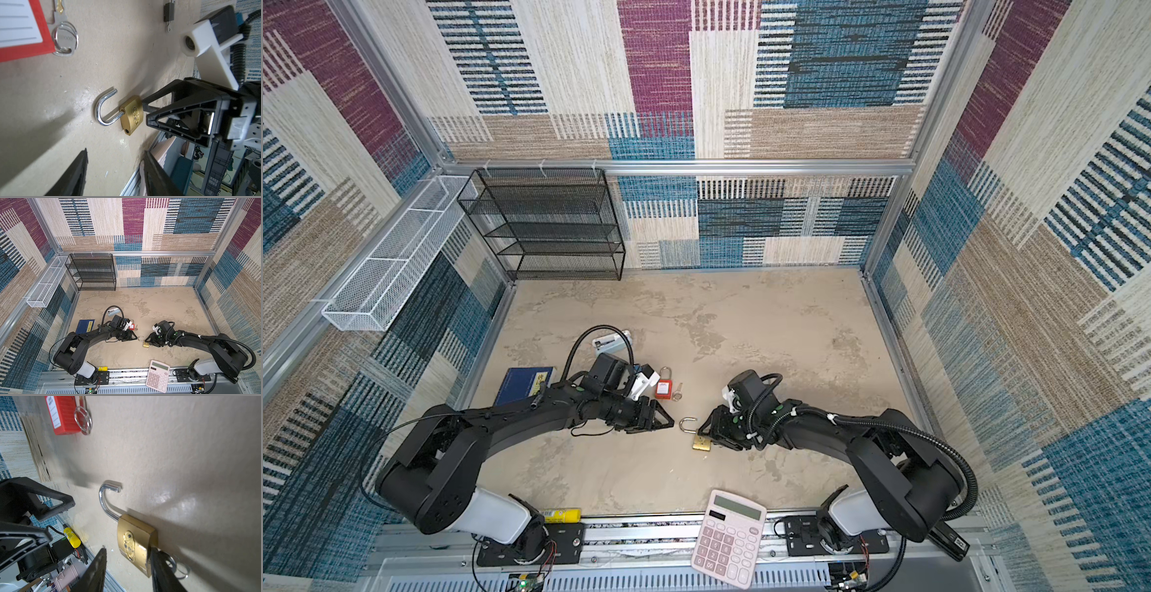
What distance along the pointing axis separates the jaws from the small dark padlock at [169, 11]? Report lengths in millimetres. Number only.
190
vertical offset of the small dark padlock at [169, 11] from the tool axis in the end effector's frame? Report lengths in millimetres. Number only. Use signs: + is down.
-126
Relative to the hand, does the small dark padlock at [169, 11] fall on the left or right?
right
